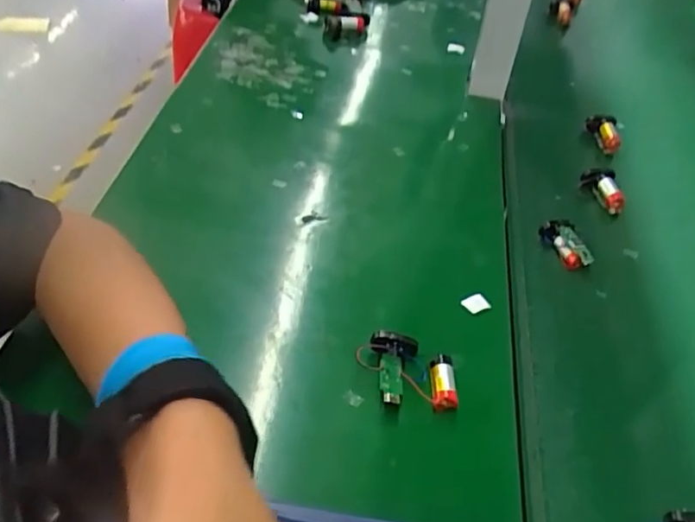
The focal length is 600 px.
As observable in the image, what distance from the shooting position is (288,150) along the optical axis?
1.870 ft

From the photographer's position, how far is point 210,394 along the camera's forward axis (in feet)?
0.699

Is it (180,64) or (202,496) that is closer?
(202,496)

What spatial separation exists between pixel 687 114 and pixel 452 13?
1.083ft

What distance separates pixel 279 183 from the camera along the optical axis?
543mm

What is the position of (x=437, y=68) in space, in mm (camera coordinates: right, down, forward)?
(110, -236, 742)

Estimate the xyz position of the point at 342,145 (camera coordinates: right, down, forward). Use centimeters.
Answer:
(-0.5, -11.2, 58.5)

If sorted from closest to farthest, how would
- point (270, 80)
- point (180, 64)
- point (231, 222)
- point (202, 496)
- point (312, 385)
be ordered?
point (202, 496)
point (312, 385)
point (231, 222)
point (270, 80)
point (180, 64)

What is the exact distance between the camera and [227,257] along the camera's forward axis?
483mm

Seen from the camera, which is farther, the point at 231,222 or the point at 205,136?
the point at 205,136

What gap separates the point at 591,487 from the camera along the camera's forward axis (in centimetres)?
38.1

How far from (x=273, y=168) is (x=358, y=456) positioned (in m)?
0.284

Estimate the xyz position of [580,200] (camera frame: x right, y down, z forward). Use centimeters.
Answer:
(23.0, -6.0, 59.1)

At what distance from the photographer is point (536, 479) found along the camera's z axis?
381 millimetres

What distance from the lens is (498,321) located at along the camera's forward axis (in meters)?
0.469

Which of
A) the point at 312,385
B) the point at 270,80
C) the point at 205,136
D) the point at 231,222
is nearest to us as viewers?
the point at 312,385

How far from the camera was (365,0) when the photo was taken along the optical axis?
79.4 centimetres

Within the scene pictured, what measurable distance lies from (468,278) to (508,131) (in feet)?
0.787

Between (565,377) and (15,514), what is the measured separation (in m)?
0.366

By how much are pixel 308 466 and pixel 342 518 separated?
0.212 feet

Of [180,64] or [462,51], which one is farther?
[180,64]

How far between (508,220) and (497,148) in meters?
0.099

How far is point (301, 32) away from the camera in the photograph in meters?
0.759
